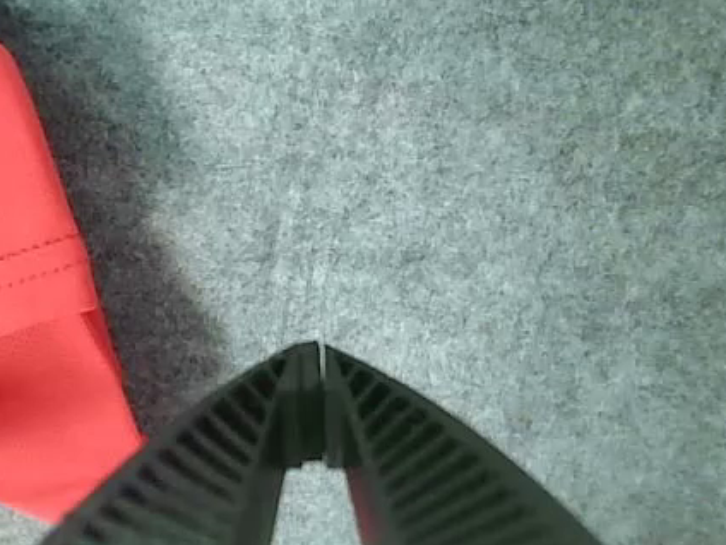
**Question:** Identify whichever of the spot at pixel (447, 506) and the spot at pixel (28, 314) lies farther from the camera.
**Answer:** the spot at pixel (28, 314)

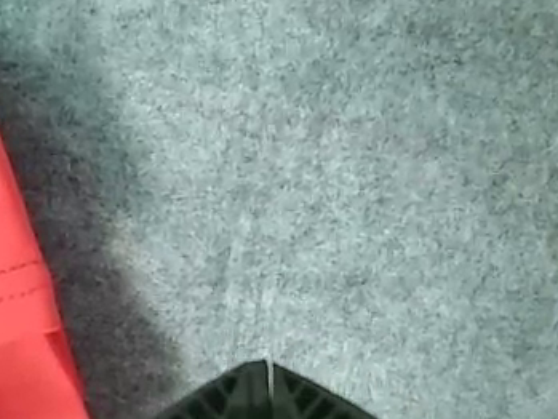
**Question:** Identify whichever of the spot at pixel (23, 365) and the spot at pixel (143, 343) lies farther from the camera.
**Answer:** the spot at pixel (143, 343)

